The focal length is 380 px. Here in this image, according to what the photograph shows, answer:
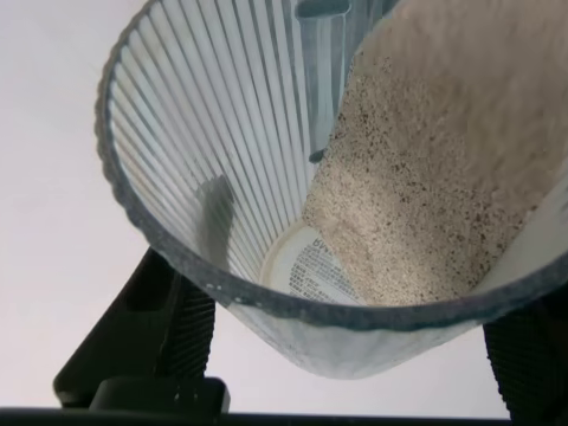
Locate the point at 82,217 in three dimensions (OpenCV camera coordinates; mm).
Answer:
(-207, 4, 407)

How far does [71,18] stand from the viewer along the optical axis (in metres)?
0.345

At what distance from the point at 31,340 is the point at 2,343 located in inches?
1.25

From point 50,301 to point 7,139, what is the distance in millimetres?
178

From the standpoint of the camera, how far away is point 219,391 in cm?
6.2

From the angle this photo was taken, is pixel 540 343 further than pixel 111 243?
No

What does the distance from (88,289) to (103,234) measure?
2.74 inches

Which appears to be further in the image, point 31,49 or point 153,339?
point 31,49

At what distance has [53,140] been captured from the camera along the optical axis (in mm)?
380

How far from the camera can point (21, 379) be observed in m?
0.471

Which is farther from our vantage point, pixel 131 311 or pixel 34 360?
pixel 34 360

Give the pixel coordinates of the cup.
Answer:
(208, 154)

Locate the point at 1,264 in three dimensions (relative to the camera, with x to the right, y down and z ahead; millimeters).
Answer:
(-298, 55, 422)

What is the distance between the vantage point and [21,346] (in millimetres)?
455

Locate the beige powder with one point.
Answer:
(445, 178)

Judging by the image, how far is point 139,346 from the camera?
73 millimetres

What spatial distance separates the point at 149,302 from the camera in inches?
3.31

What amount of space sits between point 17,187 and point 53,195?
0.035 metres

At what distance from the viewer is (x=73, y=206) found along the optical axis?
1.323 feet
